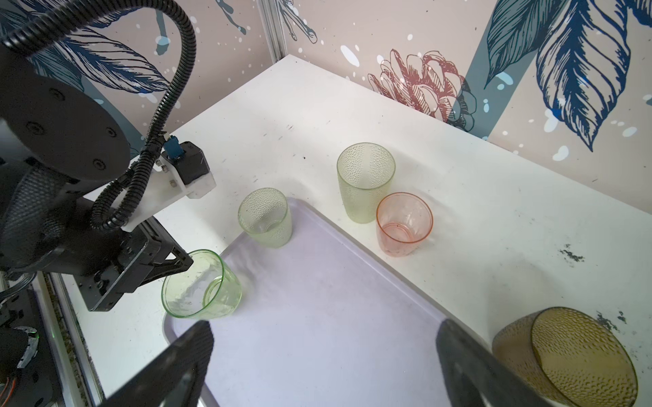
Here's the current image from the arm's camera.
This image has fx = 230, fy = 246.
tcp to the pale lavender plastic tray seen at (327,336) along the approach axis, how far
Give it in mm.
Only counting the approach direction, the pale lavender plastic tray seen at (327,336) is forward of the fingertip plane by 138 mm.

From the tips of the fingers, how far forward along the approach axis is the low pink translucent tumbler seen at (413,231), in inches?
The remaining forward travel before the fingers are even with the low pink translucent tumbler seen at (413,231) is 9.4 in.

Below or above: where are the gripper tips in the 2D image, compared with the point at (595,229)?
The gripper tips appear below the point at (595,229) in the 2D image.

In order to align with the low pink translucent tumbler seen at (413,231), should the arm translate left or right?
Relative to the end effector, the low pink translucent tumbler seen at (413,231) falls on the right.

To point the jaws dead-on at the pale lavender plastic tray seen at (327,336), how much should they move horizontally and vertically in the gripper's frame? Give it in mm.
In gripper coordinates, pointing the fingers straight at the pale lavender plastic tray seen at (327,336) calls for a shift of 5 mm to the right and 209 mm down.

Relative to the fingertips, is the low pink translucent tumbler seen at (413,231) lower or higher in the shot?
In the shot, the low pink translucent tumbler seen at (413,231) appears higher than the fingertips.

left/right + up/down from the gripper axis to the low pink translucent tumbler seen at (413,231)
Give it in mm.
Aligning the claw with the low pink translucent tumbler seen at (413,231) in gripper coordinates takes 142 mm to the right and 117 mm down.

